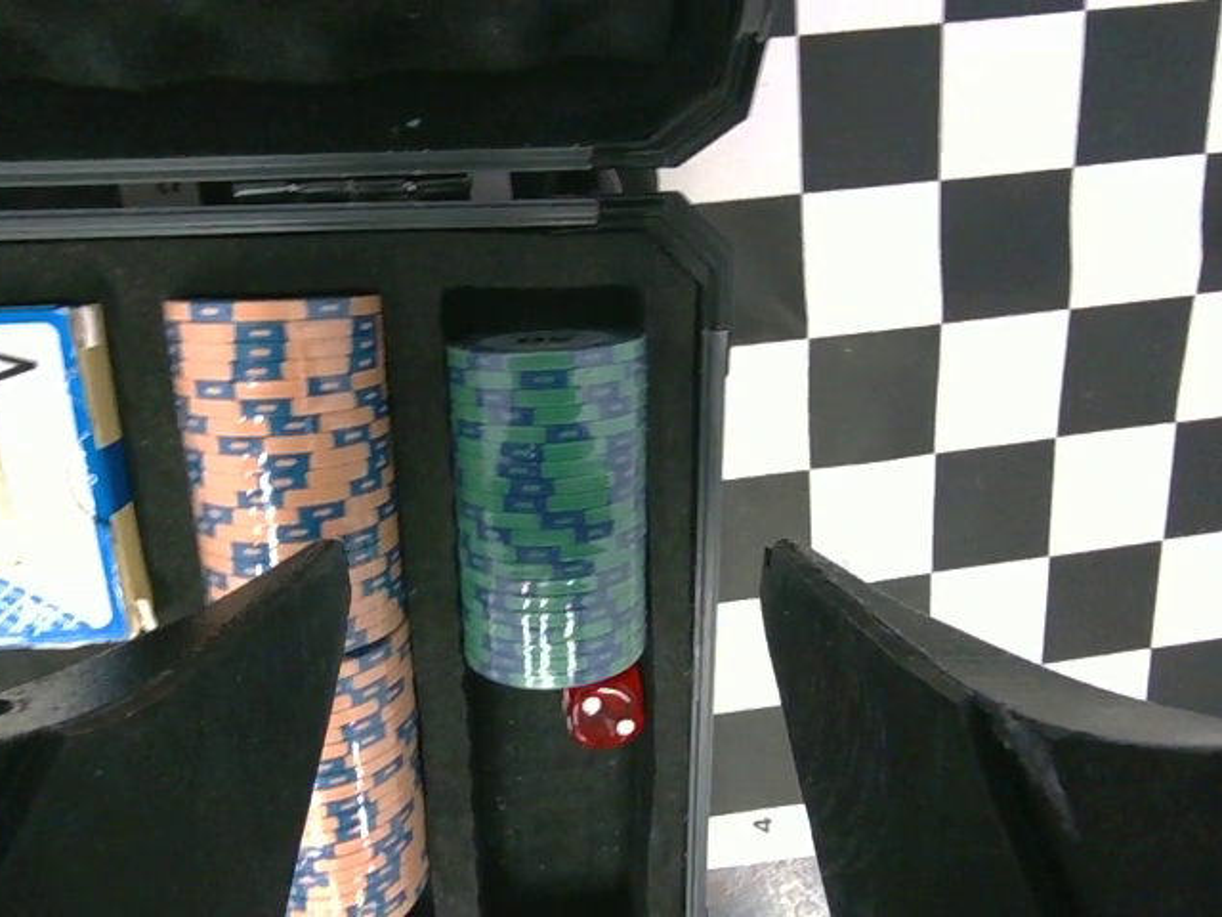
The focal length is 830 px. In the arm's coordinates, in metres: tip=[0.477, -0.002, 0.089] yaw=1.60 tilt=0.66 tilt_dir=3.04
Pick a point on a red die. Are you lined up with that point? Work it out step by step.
Red die: pixel (604, 707)
Going straight down, the gripper lands at: (549, 537)
Offset right in the image ~ 0.014 m
Offset up in the image ~ -0.048 m
Image right, in the arm's axes = (cos(yaw), sin(yaw)) = (cos(1.60), sin(1.60)) = (-0.029, 1.000)
Image up, in the arm's axes = (-sin(yaw), cos(yaw)) = (-1.000, -0.029)
Move = offset right * image right + offset up * image up = 0.014 * (-0.029, 1.000) + (-0.048) * (-1.000, -0.029) = (0.048, 0.015) m
Goal = tip + move = (0.477, -0.002) + (0.048, 0.015) = (0.525, 0.013) m
Length of the move = sqrt(0.048**2 + 0.015**2) = 0.050 m
Lined up (within 0.02 m)? 0.050 >= 0.02, so no
